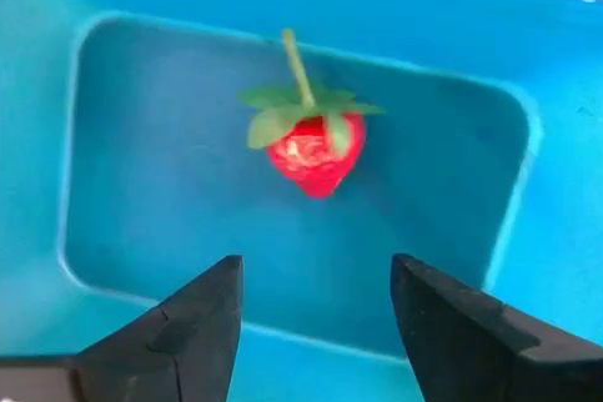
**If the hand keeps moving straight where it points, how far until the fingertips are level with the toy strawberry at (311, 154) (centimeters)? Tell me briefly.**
3.0 centimeters ahead.

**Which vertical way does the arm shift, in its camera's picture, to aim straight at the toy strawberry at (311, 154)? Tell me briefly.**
Go up to aim at the toy strawberry at (311, 154).

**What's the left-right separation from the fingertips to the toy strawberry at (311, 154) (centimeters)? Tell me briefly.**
Maybe 0.2 centimeters to the left.

